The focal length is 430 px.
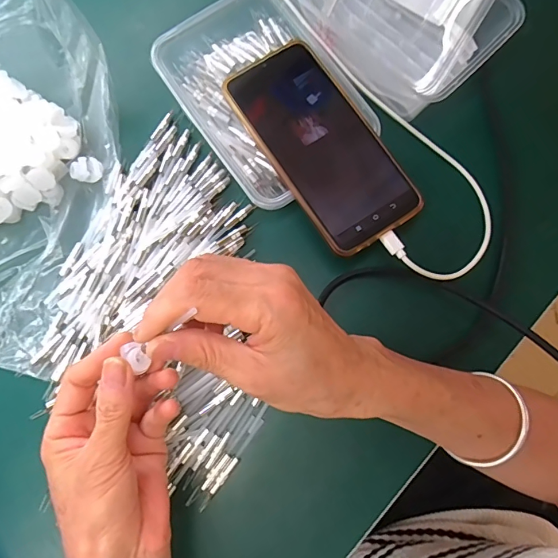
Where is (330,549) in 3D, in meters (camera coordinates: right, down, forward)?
(0.036, 0.190, 0.305)

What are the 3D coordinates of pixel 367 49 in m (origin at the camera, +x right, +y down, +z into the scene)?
(0.077, -0.201, 0.380)

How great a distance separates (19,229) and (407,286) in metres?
0.317

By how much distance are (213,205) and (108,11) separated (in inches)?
8.72

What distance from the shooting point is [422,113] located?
0.360 meters

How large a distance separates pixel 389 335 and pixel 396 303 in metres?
0.027

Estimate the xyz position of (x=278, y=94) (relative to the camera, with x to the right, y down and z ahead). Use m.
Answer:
(0.000, -0.140, 0.330)

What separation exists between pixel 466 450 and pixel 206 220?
24.6 cm

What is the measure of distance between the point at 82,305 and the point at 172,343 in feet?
0.462

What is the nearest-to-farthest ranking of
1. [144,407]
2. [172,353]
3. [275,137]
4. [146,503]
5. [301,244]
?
[172,353] < [146,503] < [144,407] < [275,137] < [301,244]

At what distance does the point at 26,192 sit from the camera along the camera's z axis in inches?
13.44

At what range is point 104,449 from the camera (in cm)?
23.4

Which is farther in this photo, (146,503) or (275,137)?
(275,137)

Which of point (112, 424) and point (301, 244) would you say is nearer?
point (112, 424)

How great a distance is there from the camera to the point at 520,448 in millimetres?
277

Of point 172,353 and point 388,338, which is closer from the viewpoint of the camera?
point 172,353

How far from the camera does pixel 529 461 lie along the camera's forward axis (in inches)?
11.17

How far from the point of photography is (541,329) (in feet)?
3.578

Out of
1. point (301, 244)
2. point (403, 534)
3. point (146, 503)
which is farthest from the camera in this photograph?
point (403, 534)

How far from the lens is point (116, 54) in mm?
391

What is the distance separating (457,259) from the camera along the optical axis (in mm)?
340

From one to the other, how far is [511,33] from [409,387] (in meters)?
0.270

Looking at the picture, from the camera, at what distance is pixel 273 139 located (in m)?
0.324
